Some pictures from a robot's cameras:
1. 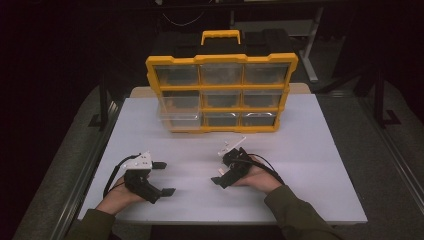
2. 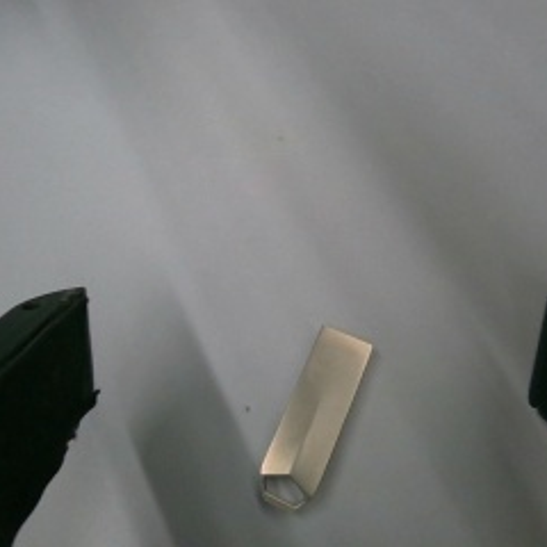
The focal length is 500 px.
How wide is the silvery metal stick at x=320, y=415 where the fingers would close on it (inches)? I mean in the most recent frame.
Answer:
0.5in
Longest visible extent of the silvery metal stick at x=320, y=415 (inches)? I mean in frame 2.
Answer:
1.5in
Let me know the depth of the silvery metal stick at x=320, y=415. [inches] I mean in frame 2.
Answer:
4.1in
